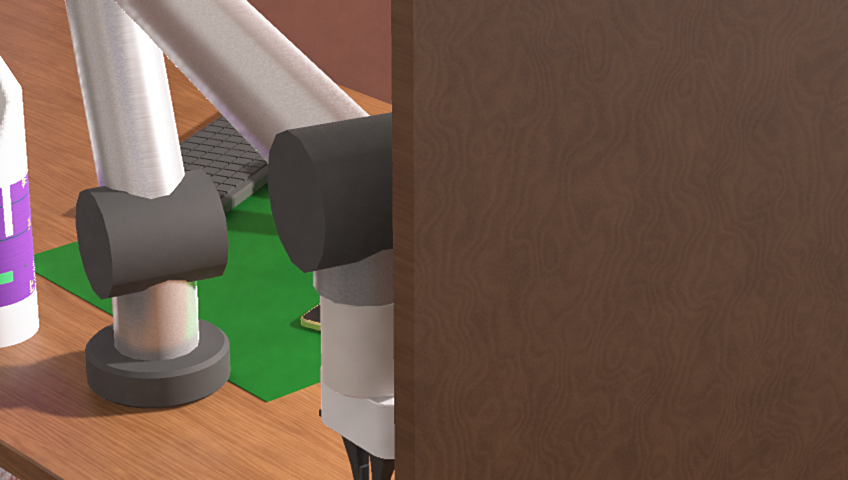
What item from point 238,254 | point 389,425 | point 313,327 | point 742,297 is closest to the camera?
point 389,425

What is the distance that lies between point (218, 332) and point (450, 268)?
0.63m

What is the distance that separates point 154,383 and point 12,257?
20.5cm

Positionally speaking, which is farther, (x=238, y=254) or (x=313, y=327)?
(x=238, y=254)

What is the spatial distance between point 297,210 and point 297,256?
0.03 meters

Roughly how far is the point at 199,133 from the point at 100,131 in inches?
24.05

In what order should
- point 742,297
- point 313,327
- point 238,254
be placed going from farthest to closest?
point 238,254, point 313,327, point 742,297

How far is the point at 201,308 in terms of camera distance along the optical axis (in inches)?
86.15

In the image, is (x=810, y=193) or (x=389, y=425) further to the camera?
(x=810, y=193)

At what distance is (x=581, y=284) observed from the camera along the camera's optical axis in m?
1.56

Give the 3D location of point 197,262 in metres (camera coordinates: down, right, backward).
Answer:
(0.019, -0.193, -1.976)

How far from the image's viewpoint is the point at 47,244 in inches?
91.89

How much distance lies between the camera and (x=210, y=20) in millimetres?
1718

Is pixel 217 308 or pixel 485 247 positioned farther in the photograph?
pixel 217 308

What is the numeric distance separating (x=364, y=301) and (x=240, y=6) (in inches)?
11.84

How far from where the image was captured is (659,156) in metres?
1.58

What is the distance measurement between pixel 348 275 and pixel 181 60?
28.4 cm

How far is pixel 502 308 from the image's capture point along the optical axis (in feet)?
4.96

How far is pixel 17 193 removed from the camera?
6.808 feet

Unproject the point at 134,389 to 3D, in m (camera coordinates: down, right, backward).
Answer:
(0.128, -0.249, -1.988)

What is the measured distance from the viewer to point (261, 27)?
1.70m

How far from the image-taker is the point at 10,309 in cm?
210.5

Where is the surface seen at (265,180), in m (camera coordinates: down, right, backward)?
(-0.064, -0.170, -2.475)
